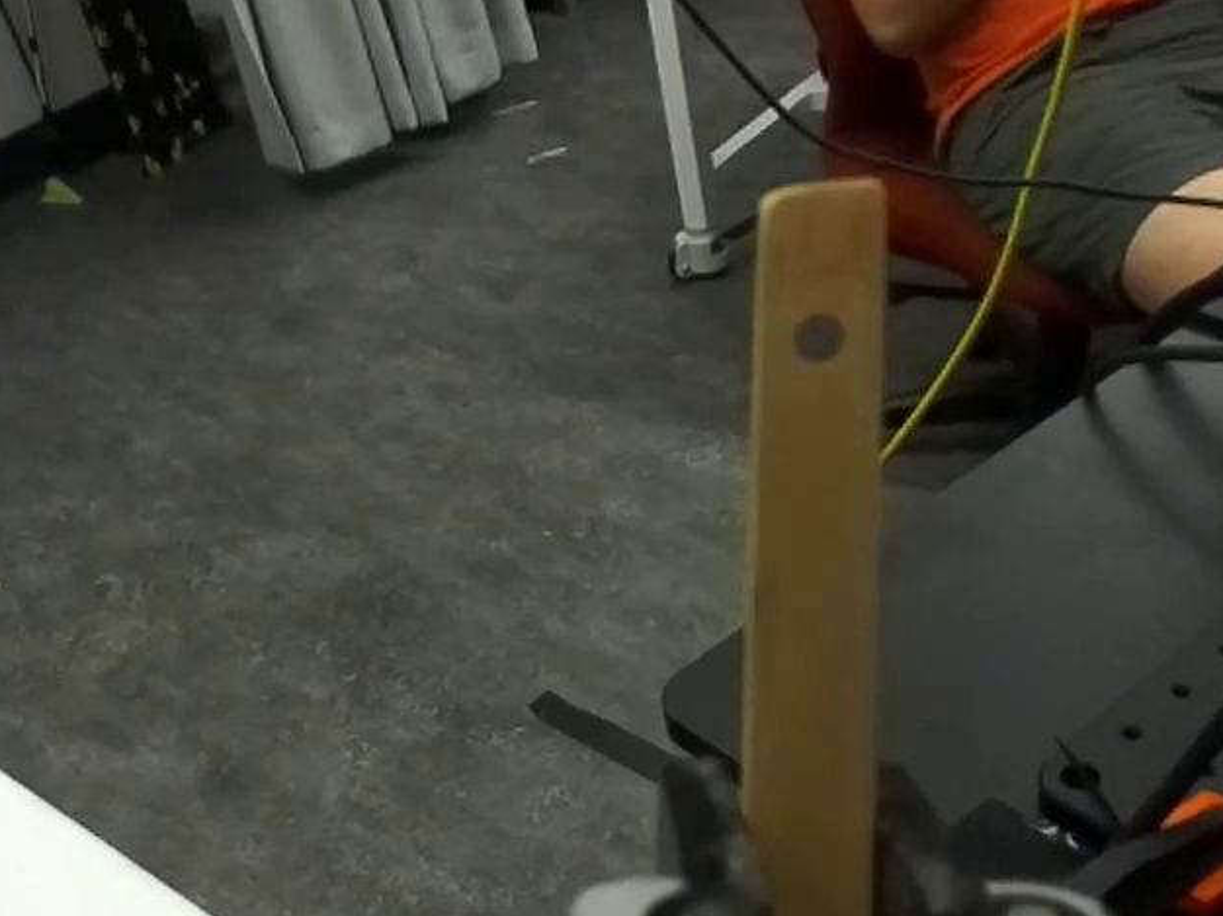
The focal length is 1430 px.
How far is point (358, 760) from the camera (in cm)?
197.3
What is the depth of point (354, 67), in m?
3.82
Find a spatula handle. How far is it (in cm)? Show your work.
Pixel: (815, 555)
Endpoints: (745, 620), (878, 622)
Span in pixels = √((878 - 745)² + (622 - 620)²) = 133 px
True span ≈ 1.3 cm
Depth = focal length × true span / span in pixels = 1430 × 1.3 / 133 = 14.0 cm
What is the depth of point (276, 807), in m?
1.95
